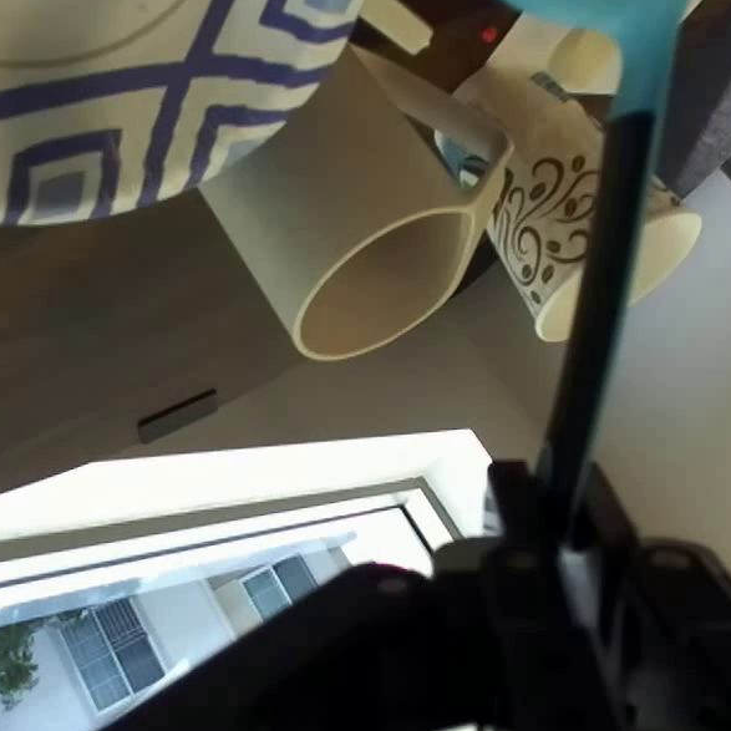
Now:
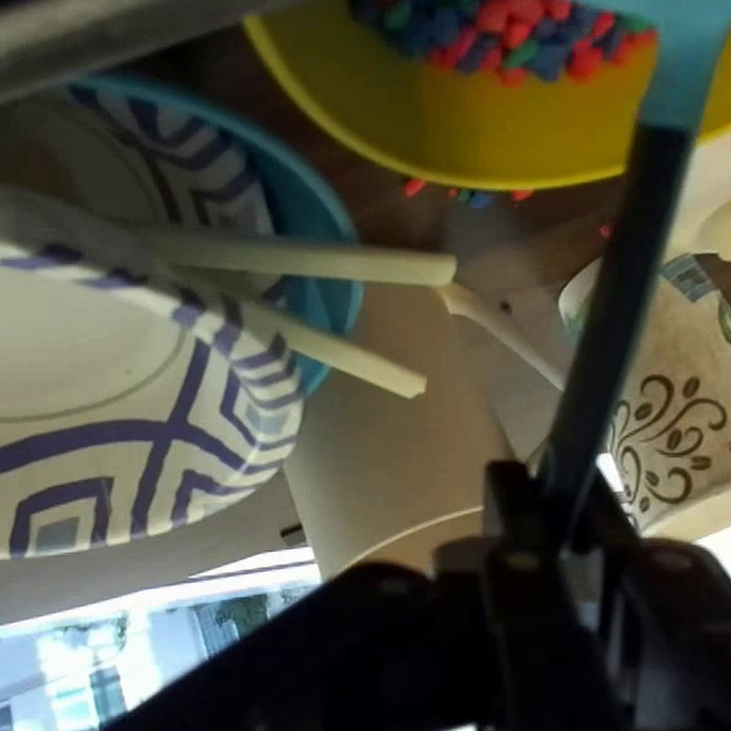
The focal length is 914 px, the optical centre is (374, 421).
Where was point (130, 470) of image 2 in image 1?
[140, 120]
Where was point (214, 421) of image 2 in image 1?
[251, 36]
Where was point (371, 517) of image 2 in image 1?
[352, 220]
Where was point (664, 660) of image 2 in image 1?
on the gripper
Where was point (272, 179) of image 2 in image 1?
out of view
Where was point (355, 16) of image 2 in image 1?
out of view
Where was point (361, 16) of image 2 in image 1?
out of view
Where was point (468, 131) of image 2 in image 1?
out of view
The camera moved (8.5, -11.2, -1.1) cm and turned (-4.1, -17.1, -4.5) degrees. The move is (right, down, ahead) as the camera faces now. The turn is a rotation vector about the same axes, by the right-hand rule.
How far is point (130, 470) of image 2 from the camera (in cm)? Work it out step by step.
Match in image 1: (140, 120)
Lens distortion: small
With the camera's turn undone = (140, 120) rotated by (4.1, 17.1, 4.5) degrees = (442, 48)
Parallax in y = 48 − 470 = -422 px
Pixels from centre = 48 − 421 = -373 px
Depth = (focal length × move down − pixels from centre × move ahead) / parallax = (914 × (-11.2) − (-373) × (-1.1)) / (-422) = (-10236.8 − 410.3) / (-422) = -10647.1 / (-422) = 25.2 cm
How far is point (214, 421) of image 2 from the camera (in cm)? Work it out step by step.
Match in image 1: (251, 36)
Lens distortion: small
With the camera's turn undone = (251, 36) rotated by (4.1, 17.1, 4.5) degrees = (561, -46)
Parallax in y = -46 − 421 = -467 px
Pixels from centre = -46 − 421 = -467 px
Depth = (focal length × move down − pixels from centre × move ahead) / parallax = (914 × (-11.2) − (-467) × (-1.1)) / (-467) = (-10236.8 − 513.7) / (-467) = -10750.5 / (-467) = 23.0 cm
